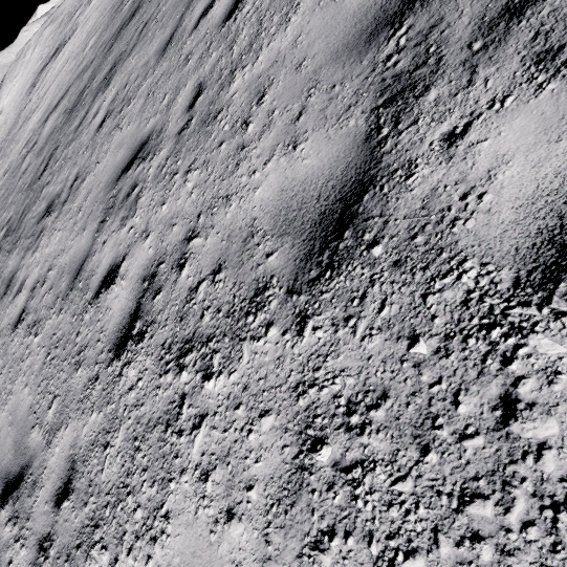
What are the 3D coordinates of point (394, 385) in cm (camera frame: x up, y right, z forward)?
(-42, 46, 138)

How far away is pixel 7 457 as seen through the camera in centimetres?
398

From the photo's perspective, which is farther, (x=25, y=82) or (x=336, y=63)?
(x=25, y=82)

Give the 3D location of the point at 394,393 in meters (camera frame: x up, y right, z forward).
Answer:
(-0.45, 0.46, 1.37)

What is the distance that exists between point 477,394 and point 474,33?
1.76 metres

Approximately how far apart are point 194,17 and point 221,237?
468cm

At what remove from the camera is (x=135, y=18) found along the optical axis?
910 centimetres

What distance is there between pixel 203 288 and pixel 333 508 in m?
1.64

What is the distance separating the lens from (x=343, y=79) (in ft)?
7.41

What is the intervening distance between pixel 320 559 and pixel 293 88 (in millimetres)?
2925

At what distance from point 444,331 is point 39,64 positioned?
3343 cm

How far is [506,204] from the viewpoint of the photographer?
1.32 m

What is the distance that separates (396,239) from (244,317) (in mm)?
1026

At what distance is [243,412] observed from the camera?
1.85 meters

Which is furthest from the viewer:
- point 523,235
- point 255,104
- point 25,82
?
point 25,82

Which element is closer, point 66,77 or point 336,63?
point 336,63

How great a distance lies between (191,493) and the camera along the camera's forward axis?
6.27 ft

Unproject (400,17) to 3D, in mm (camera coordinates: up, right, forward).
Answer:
(1671, 738, 2092)

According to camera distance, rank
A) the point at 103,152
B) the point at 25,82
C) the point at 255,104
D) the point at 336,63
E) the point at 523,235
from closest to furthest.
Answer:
the point at 523,235 < the point at 336,63 < the point at 255,104 < the point at 103,152 < the point at 25,82

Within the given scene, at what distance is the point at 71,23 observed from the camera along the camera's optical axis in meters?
22.4

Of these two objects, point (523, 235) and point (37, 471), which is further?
point (37, 471)

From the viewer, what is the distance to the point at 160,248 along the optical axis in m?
3.19

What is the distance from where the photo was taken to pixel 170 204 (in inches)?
133
